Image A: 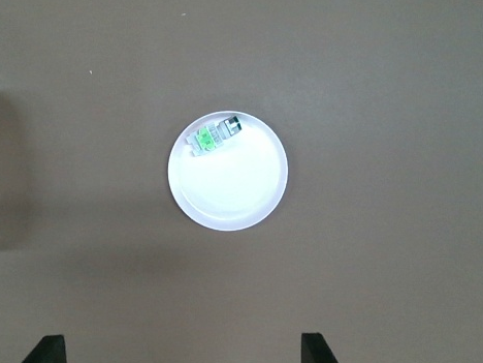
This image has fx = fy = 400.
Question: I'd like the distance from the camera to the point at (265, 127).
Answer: About 61.9 centimetres.

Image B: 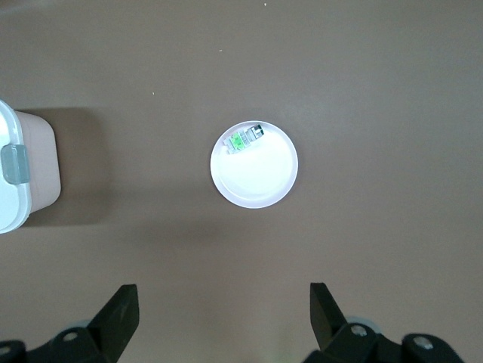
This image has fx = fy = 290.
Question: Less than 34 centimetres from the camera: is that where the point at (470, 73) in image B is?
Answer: No

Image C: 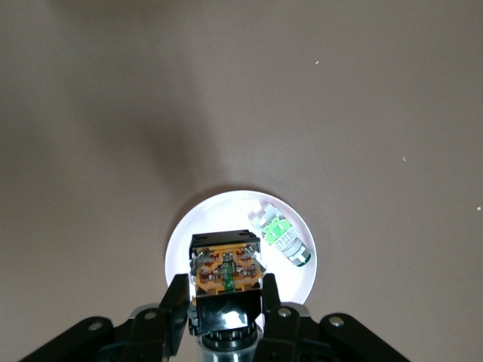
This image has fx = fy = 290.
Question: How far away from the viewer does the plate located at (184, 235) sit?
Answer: I'd estimate 35.4 centimetres.

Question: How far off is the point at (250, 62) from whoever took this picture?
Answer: 34.7 centimetres or so.

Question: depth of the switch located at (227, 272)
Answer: Roughly 13.8 centimetres from the viewpoint.

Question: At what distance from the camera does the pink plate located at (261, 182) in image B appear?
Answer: Around 63.6 centimetres.

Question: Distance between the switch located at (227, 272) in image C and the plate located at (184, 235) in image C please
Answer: Roughly 22.6 centimetres.

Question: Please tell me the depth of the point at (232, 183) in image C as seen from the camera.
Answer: About 36.0 centimetres.

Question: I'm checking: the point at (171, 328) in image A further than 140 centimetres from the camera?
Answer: No

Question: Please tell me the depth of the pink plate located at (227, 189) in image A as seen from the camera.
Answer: The camera is 63.5 centimetres from the pink plate located at (227, 189) in image A.

